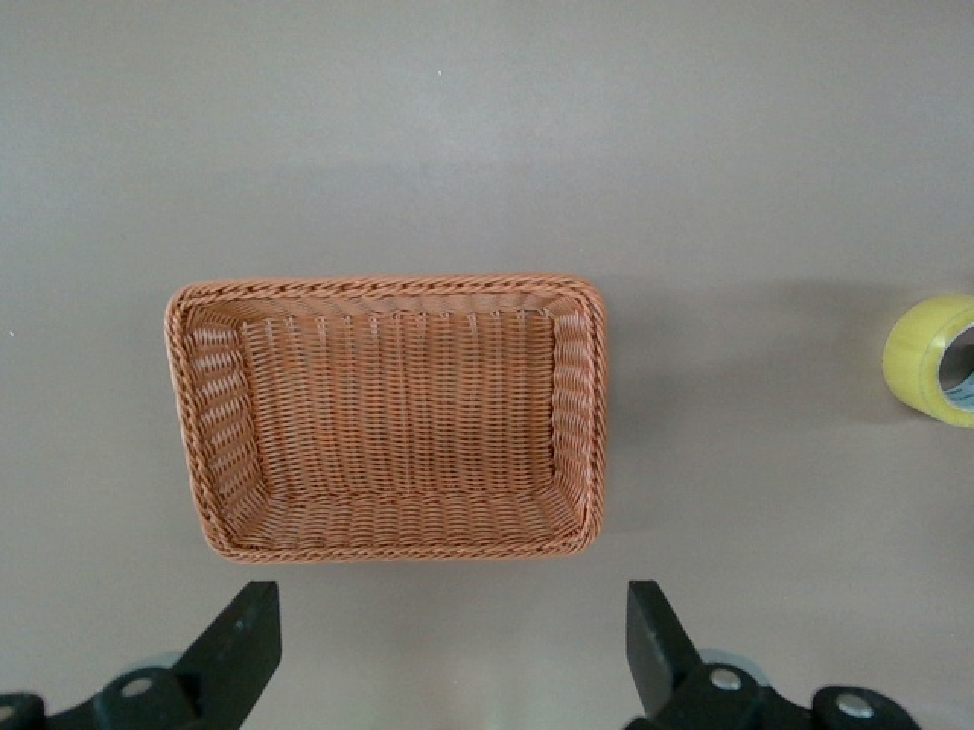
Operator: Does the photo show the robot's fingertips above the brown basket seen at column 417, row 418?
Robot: No.
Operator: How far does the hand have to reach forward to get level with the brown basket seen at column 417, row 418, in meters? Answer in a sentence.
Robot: The approach depth from the fingertips to the brown basket seen at column 417, row 418 is about 0.370m.
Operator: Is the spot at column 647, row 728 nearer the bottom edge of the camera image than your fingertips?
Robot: Yes.
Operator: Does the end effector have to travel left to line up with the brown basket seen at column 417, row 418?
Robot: Yes
